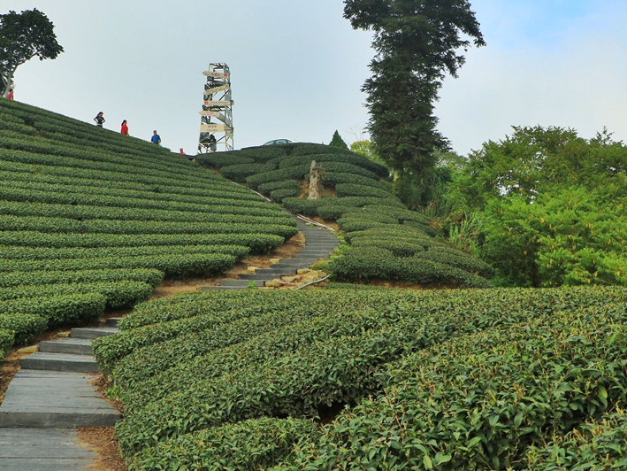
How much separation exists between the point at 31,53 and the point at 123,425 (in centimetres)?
3505

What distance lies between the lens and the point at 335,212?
2405 centimetres

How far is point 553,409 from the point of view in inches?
139

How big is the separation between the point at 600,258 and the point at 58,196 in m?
13.6

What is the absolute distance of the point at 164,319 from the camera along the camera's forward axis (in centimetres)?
915

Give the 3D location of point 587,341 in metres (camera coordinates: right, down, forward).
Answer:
(1.67, 0.64, 3.92)

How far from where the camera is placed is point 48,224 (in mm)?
15541

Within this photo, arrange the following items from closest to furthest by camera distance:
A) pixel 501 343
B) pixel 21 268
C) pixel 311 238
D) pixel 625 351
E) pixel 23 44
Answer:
pixel 625 351 < pixel 501 343 < pixel 21 268 < pixel 311 238 < pixel 23 44

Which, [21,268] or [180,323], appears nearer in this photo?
[180,323]

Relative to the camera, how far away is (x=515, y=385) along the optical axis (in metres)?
3.65

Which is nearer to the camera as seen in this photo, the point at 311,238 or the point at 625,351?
the point at 625,351

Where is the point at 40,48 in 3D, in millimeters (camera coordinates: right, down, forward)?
(-15052, -10308, 35977)

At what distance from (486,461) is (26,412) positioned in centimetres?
495

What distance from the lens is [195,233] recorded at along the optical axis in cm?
1764

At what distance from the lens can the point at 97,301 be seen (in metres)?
10.9

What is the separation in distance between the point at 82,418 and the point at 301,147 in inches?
1085

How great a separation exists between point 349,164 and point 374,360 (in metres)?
26.1

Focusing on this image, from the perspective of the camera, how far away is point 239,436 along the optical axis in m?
4.56

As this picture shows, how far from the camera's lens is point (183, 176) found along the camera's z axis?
85.4 feet

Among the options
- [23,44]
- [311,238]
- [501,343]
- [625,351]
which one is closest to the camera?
[625,351]

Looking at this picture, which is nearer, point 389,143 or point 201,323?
point 201,323

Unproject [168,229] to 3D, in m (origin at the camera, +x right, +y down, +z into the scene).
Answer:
(-3.88, -0.15, 17.43)

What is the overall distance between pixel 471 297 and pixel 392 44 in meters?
24.2
